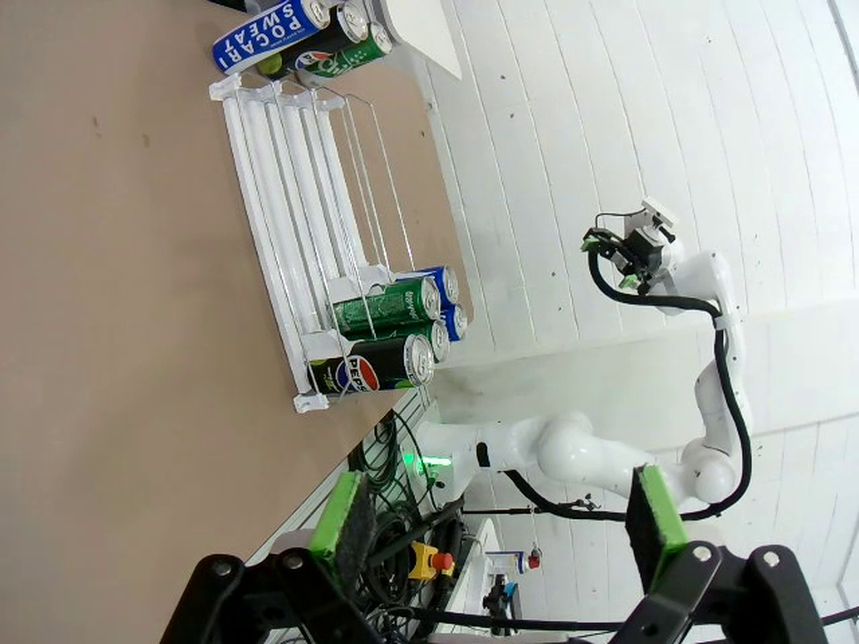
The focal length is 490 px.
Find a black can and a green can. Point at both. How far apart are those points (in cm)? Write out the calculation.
Black can: at (395, 362), depth ≈ 48.7 cm
Green can: at (412, 301), depth ≈ 53.9 cm
Gap in the image plane ≈ 6.7 cm
Depth gap = 53.9 - 48.7 = 5.2 cm
Distance = √(gap in the image plane² + depth gap²) = √(6.7² + 5.2²) = 8.5 cm
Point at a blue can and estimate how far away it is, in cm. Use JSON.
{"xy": [293, 20], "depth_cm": 41.0}
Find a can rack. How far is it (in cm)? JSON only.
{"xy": [293, 167], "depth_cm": 56.6}
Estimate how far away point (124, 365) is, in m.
0.335
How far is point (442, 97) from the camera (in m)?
1.947
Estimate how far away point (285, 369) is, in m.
0.520
